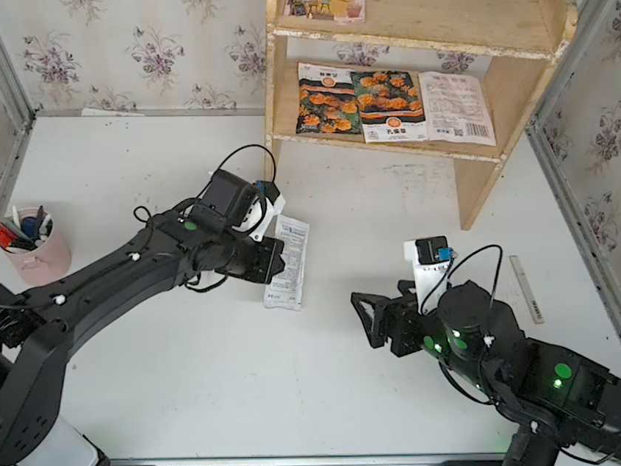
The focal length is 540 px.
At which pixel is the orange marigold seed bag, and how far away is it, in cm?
(392, 109), 94.0 cm
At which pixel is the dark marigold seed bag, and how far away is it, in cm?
(328, 101), 94.2 cm
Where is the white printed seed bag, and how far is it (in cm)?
(455, 108), 93.2 cm
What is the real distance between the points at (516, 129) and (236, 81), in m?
0.60
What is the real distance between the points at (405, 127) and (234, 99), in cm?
46.7
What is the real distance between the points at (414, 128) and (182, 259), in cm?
49.3
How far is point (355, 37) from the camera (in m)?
0.73
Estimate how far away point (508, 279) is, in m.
0.97
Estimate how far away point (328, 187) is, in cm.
110.9
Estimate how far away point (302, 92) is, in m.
0.96
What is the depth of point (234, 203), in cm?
69.1
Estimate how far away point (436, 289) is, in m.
0.62
